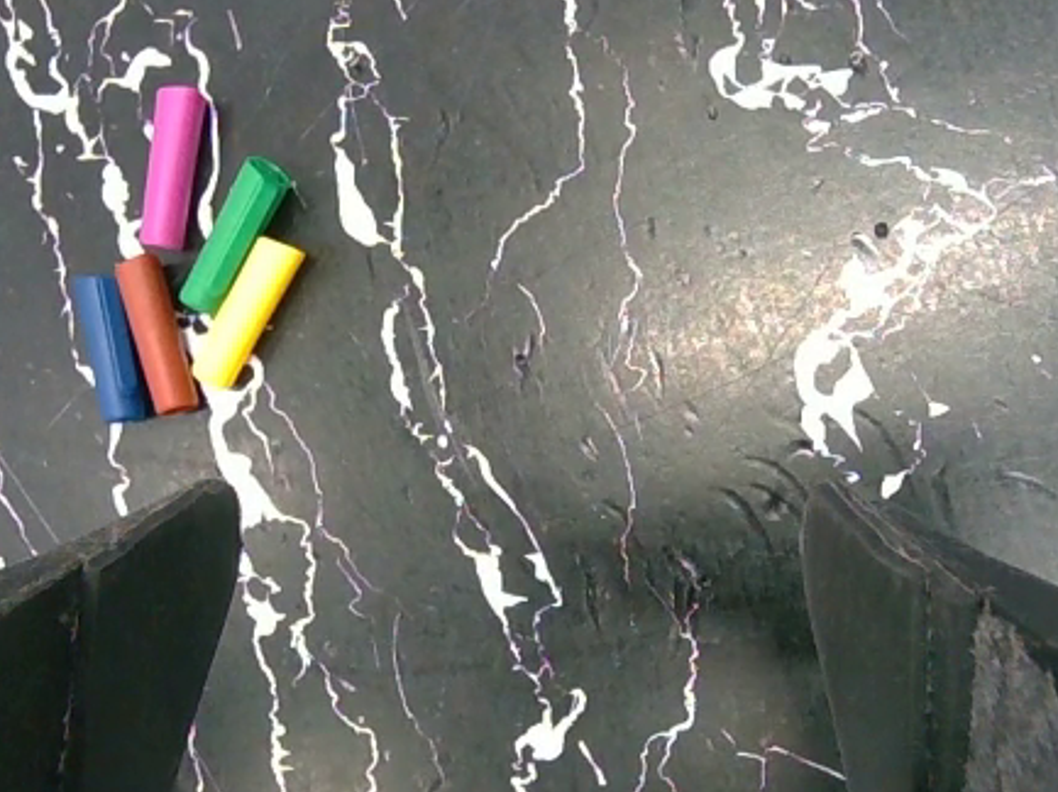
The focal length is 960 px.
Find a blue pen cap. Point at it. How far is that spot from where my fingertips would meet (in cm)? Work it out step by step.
Where the fingertips would meet: at (518, 499), depth ≈ 14.9 cm
Blue pen cap: at (98, 309), depth ≈ 25.4 cm
Ahead = object depth - fingertip depth = 25.4 - 14.9 = 10.5 cm
Right of the fingertips ≈ -11.7 cm
Down from the fingertips ≈ -3.8 cm
Total distance = sqrt(ahead^2 + right^2 + down^2) = sqrt(10.5^2 + (-11.7)^2 + (-3.8)^2) = 16.2 cm
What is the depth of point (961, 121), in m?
0.203
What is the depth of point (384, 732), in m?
0.240
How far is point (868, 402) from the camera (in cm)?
20.8
